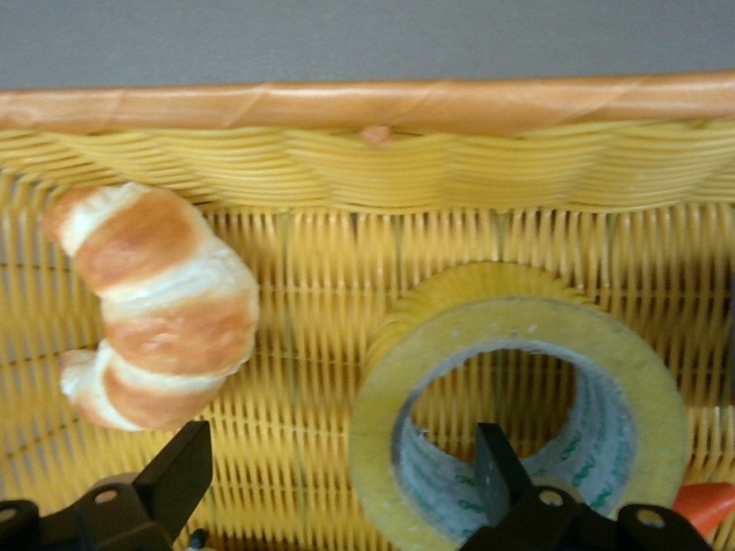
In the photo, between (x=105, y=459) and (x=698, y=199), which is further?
(x=105, y=459)

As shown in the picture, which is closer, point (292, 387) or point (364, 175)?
point (364, 175)

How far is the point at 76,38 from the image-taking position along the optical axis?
0.598 feet

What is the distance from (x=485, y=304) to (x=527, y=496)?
5.4cm

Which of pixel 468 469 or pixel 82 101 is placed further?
pixel 468 469

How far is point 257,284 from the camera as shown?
0.178m

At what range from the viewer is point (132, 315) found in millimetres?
149

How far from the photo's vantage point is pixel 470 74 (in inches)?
6.79

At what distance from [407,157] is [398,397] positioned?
77mm

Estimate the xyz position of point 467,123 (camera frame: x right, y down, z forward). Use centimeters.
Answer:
(2.6, -4.0, 11.9)

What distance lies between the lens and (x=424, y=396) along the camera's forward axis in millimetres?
200

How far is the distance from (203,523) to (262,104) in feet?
0.689

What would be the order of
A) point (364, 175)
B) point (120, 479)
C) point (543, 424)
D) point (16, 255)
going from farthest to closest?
point (543, 424), point (16, 255), point (364, 175), point (120, 479)

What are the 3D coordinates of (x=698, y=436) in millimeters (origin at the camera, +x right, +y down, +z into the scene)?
(143, 69, 189)

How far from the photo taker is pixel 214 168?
152 millimetres

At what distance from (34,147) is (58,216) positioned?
0.089 ft

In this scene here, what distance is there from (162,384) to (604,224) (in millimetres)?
177

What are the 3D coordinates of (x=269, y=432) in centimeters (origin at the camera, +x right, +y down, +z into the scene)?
(-4.6, 7.5, 21.2)

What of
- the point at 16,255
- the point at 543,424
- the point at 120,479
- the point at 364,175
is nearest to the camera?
the point at 120,479

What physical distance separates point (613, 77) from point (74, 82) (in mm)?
201

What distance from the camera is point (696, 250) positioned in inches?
6.81

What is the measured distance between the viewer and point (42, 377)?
0.603ft

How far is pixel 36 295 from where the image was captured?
0.178 meters
